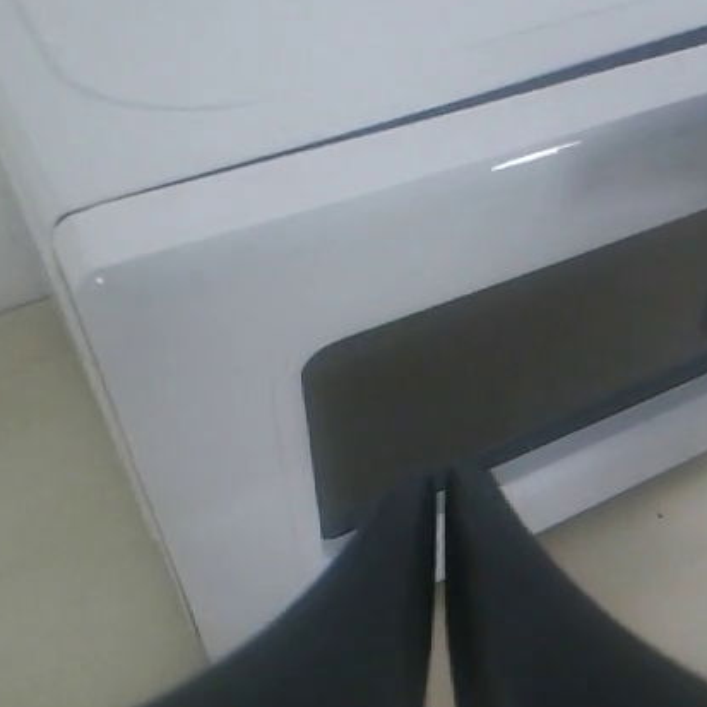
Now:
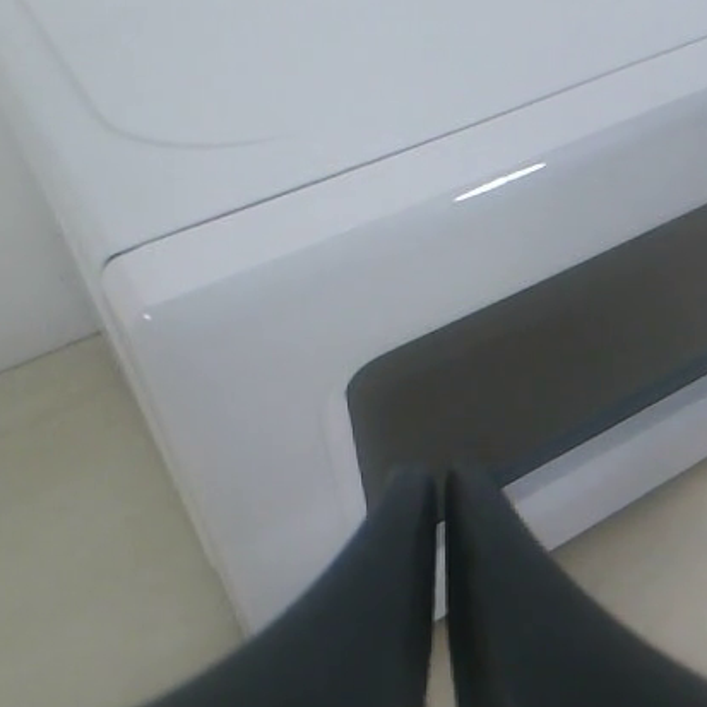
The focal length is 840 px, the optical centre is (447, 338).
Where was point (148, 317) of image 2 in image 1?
[100, 281]
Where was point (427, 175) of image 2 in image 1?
[405, 157]
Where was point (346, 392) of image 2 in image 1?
[301, 375]
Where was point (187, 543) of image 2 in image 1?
[133, 518]
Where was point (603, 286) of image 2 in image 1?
[579, 289]
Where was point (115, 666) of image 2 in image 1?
[47, 640]
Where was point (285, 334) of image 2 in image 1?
[241, 310]
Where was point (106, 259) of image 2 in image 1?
[58, 218]
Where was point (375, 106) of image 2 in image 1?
[358, 82]
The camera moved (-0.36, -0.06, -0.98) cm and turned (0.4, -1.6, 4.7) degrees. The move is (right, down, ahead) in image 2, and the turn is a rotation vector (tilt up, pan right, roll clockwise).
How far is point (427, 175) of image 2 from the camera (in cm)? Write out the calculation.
Same point in image 1: (405, 157)
Lens distortion: small
Without the rotation = (405, 157) rotated by (-0.4, 1.6, -4.7) degrees = (414, 166)
Shift in x = 414 - 427 = -13 px
Pixels from centre = 414 - 447 = -33 px
Depth = (focal length * move right - pixels from centre * move ahead) / shift = (840 * (-0.36) - (-33) * (-0.98)) / (-13) = (-302.4 - 32.34) / (-13) = -334.74 / (-13) = 25.7 cm
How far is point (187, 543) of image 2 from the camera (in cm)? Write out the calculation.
Same point in image 1: (133, 518)
Lens distortion: small
Without the rotation = (133, 518) rotated by (-0.4, 1.6, -4.7) degrees = (175, 546)
Shift in x = 175 - 187 = -12 px
Pixels from centre = 175 - 447 = -272 px
Depth = (focal length * move right - pixels from centre * move ahead) / shift = (840 * (-0.36) - (-272) * (-0.98)) / (-12) = (-302.4 - 266.56) / (-12) = -568.96 / (-12) = 47.4 cm
